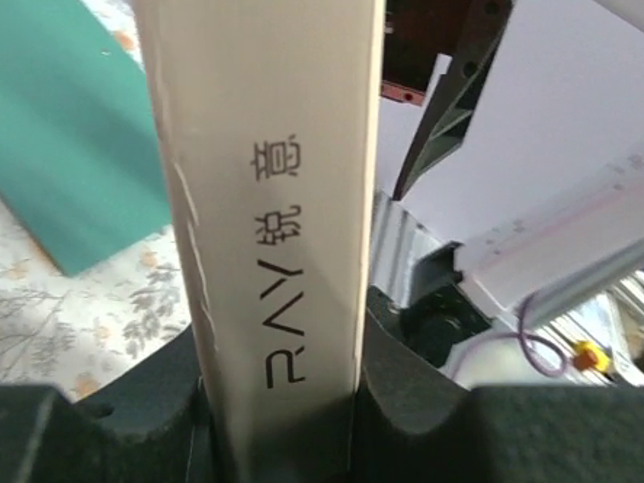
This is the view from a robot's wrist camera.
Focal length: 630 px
Between the surface at <77, 237> and the surface at <231, 345>, the nearer to the camera turns out to be the surface at <231, 345>.
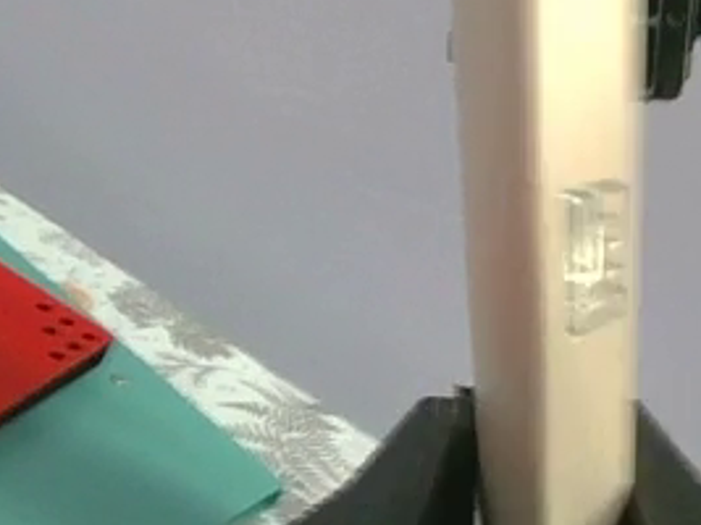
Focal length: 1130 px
Between the surface at <689, 95> and the surface at <618, 48>, the nearer to the camera turns out to be the surface at <618, 48>.
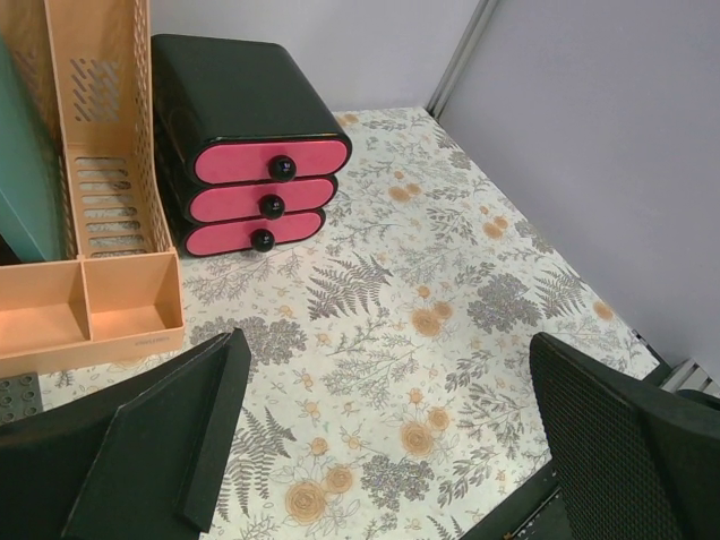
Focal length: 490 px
Between the surface at <108, 230> and the surface at <677, 491>, the nearer to the camera turns out to be the surface at <677, 491>.
